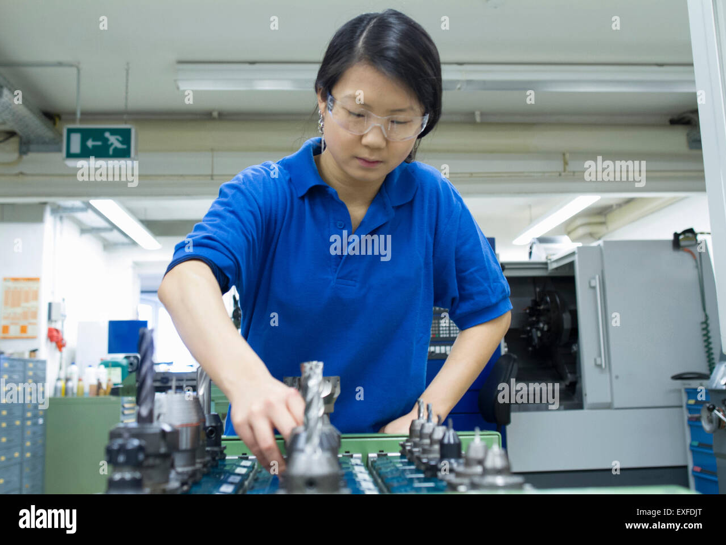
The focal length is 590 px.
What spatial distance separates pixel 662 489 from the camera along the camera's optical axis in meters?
0.49

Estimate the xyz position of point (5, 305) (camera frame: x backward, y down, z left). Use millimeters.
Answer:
(-6717, 371, 4046)

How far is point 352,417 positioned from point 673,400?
3.04m

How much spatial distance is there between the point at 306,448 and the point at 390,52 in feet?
2.41

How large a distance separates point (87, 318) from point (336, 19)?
6.24 metres

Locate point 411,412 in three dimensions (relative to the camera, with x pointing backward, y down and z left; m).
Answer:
(-1.21, 0.29, -0.10)

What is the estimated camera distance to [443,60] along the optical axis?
16.6ft

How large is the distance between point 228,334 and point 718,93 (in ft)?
4.50

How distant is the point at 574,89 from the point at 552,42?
1.36 ft

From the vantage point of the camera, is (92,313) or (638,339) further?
(92,313)

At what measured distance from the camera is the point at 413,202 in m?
1.28

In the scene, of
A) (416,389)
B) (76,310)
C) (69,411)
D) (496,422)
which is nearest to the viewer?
(416,389)

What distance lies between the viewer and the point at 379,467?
2.55ft

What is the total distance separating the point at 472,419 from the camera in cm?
363

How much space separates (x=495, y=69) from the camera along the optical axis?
481 cm

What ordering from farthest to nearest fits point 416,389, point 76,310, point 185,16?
point 76,310 → point 185,16 → point 416,389

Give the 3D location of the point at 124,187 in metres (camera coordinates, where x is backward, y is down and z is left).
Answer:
(-5.85, -0.83, 2.35)

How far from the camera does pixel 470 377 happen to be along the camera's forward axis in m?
1.29

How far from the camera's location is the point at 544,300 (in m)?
3.73

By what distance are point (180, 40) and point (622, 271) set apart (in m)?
3.62

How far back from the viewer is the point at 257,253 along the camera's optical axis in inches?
44.5

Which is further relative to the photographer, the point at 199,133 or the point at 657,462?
the point at 199,133

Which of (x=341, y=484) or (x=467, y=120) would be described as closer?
(x=341, y=484)
